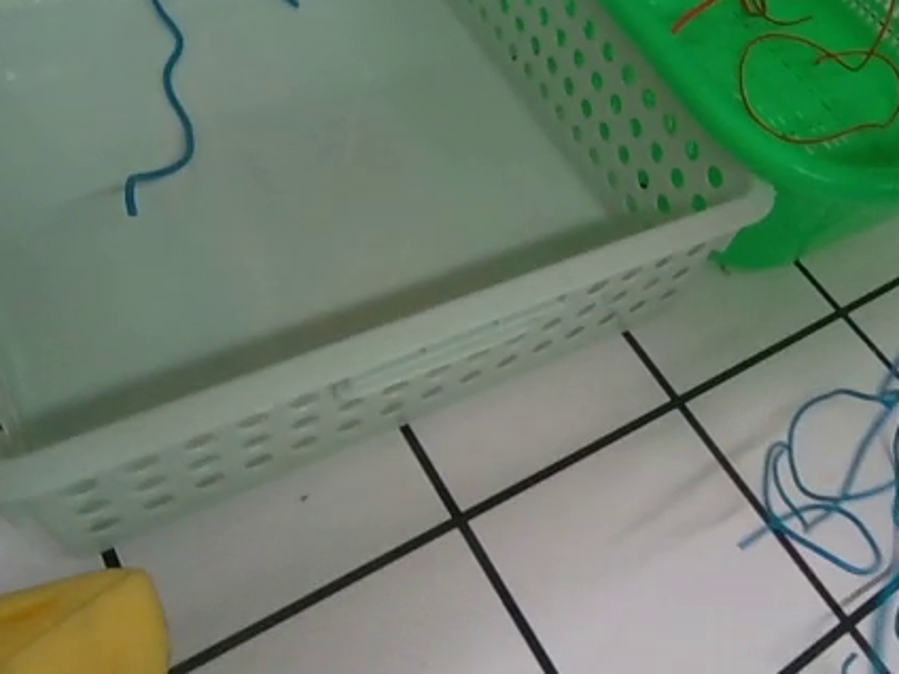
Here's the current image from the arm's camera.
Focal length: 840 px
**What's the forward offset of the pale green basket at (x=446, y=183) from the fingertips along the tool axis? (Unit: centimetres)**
Estimated 28.5 centimetres.

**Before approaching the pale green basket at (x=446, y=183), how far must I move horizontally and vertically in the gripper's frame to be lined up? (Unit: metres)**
Move the gripper 0.056 metres left and 0.044 metres down.

